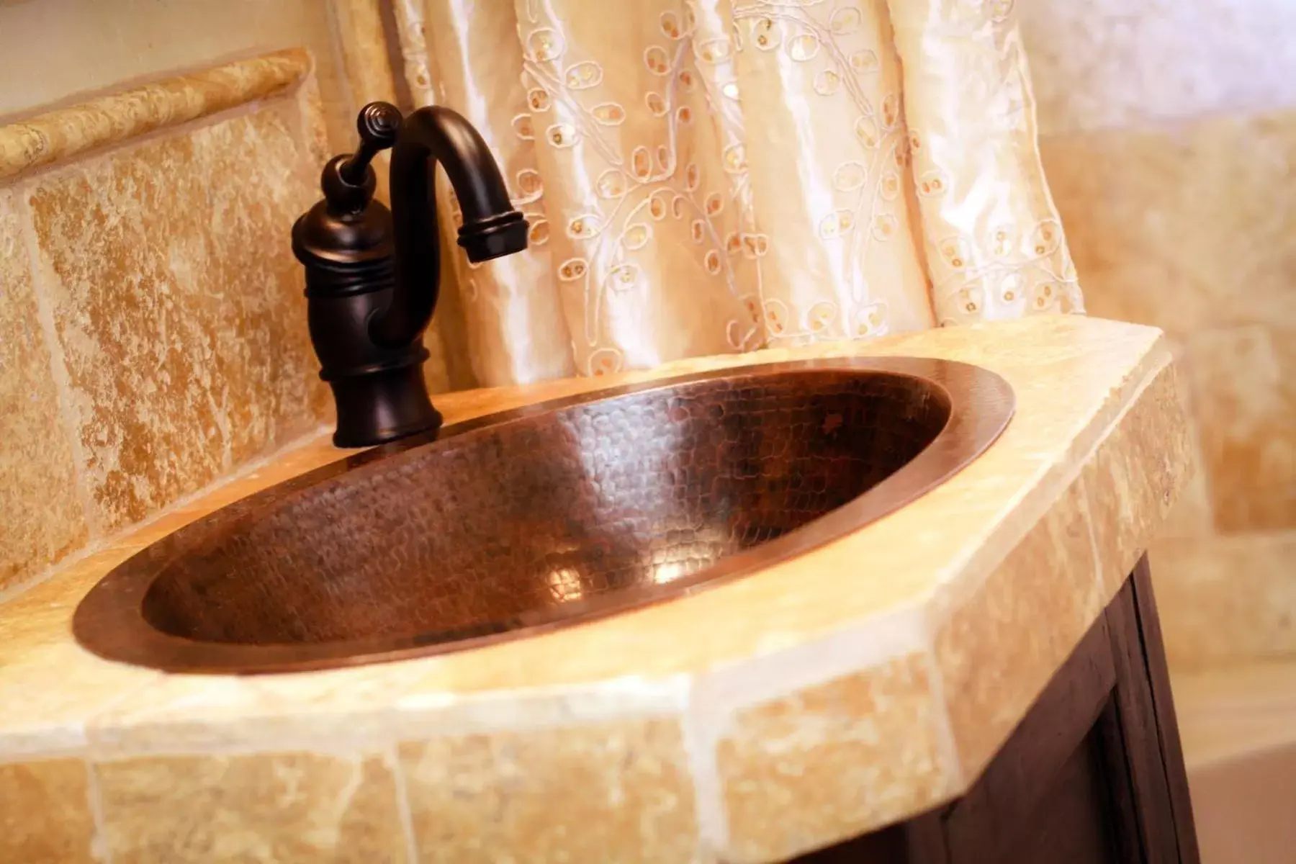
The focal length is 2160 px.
From the viewpoint of this photo, the sink rim is 39 inches away.
Of the pair pixel 1032,579 and pixel 263,585, the one farther out is pixel 263,585.
From the viewpoint of this photo, the bronze faucet is 50 inches away.
Seen from the camera, the faucet handle lever lies at a depth of 47 inches.
The camera sees pixel 1217,133 at a depth of 57 inches.
The direct distance between the bronze faucet at pixel 392,263 and the faucet handle lever at pixel 371,139 works out to 4 inches.
